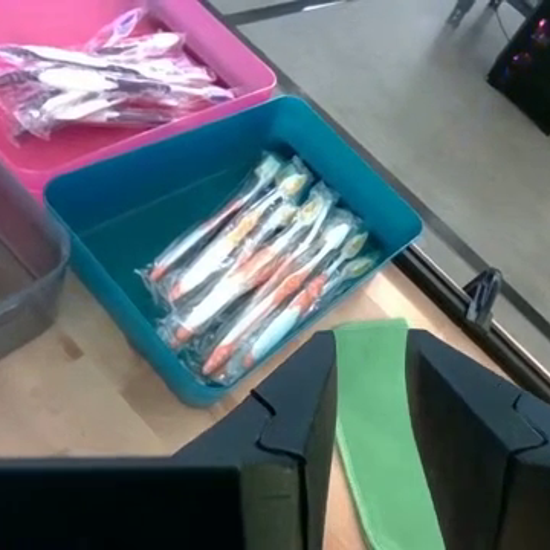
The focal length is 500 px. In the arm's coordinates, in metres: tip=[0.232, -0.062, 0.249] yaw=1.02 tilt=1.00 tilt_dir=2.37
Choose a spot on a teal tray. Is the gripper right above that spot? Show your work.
Teal tray: pixel (229, 229)
Going straight down, the gripper lands at: (215, 524)
Offset right in the image ~ -0.021 m (measured in the arm's xy plane; from this camera angle, the point appears right of the landing spot)
Offset up in the image ~ 0.216 m
Image right, in the arm's axes = (cos(yaw), sin(yaw)) = (cos(1.02), sin(1.02)) = (0.523, 0.852)
Image up, in the arm's axes = (-sin(yaw), cos(yaw)) = (-0.852, 0.523)
Move = offset right * image right + offset up * image up = -0.021 * (0.523, 0.852) + 0.216 * (-0.852, 0.523) = (-0.195, 0.095) m
New position = tip + move = (0.232, -0.062) + (-0.195, 0.095) = (0.037, 0.033) m
Length of the move = sqrt((-0.195)**2 + 0.095**2) = 0.217 m
Lined up (within 0.02 m)? 0.217 >= 0.02, so no
